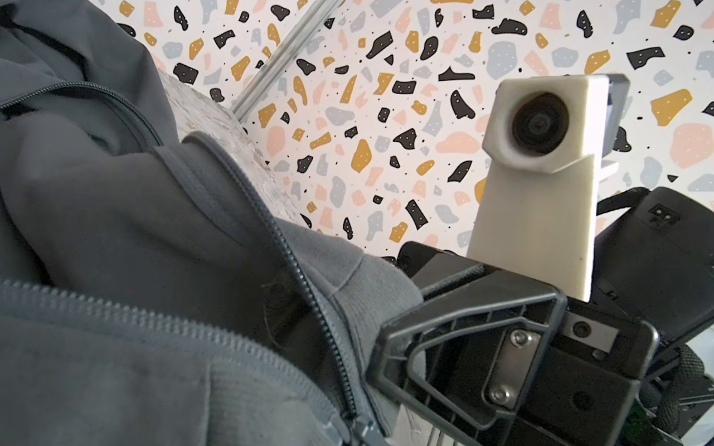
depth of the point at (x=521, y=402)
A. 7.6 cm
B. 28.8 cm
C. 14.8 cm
C
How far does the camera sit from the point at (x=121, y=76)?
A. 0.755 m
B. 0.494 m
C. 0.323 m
C
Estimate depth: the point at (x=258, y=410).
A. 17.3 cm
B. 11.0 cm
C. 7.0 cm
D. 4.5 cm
C
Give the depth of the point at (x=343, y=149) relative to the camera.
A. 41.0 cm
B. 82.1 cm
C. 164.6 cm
B
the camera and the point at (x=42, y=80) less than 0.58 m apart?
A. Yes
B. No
A
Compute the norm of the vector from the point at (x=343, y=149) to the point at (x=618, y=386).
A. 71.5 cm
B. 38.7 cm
A
